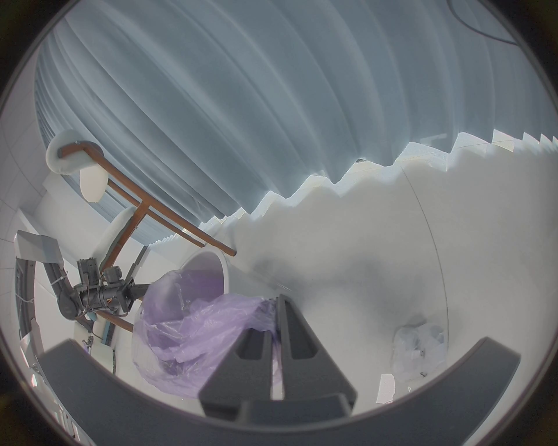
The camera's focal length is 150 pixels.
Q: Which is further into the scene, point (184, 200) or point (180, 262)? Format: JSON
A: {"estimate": "point (180, 262)"}
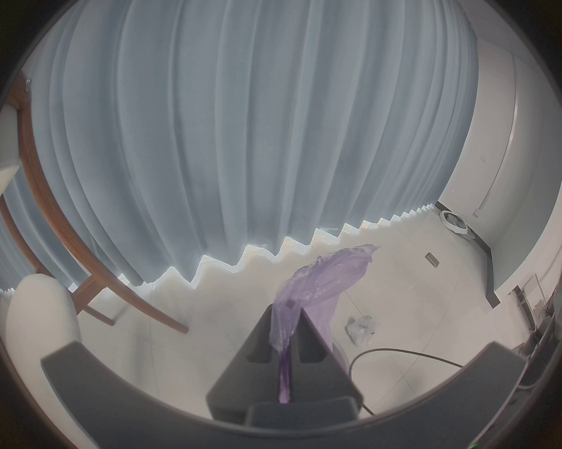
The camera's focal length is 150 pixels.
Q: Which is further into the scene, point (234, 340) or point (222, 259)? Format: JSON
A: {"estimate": "point (222, 259)"}
